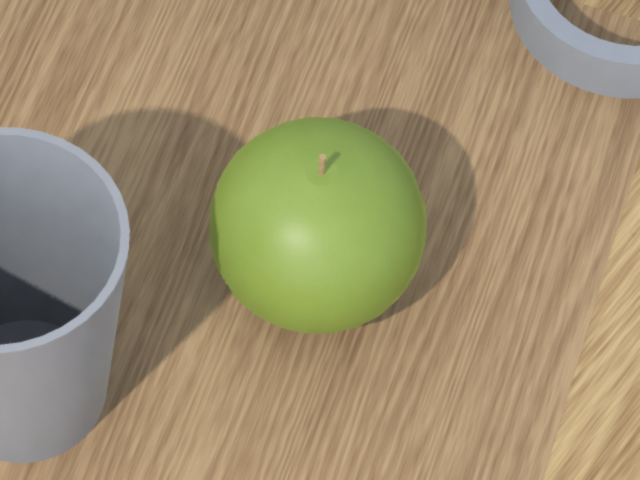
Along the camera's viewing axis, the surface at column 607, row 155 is eighty-six centimetres out.
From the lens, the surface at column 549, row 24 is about eighty-six centimetres away.
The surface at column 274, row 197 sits seventy-six centimetres from the camera.
